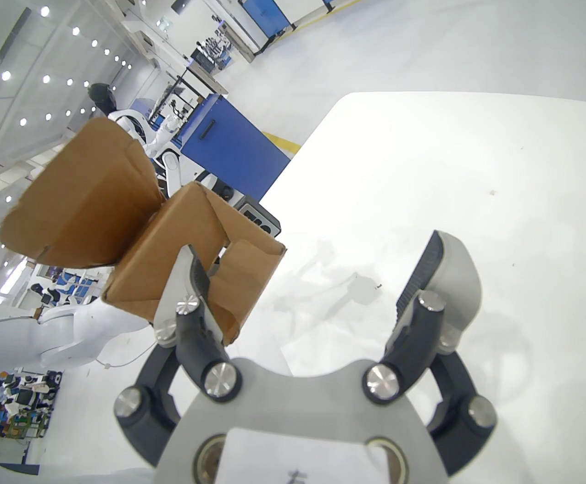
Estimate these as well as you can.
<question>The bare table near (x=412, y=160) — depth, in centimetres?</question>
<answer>40.0cm.</answer>
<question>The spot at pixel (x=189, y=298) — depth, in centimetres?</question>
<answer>9.2cm.</answer>
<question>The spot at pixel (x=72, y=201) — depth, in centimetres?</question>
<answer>11.0cm.</answer>
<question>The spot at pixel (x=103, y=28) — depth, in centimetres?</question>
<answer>427.6cm.</answer>
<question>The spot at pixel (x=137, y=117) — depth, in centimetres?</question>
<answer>195.0cm.</answer>
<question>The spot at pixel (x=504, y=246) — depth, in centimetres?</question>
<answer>26.2cm.</answer>
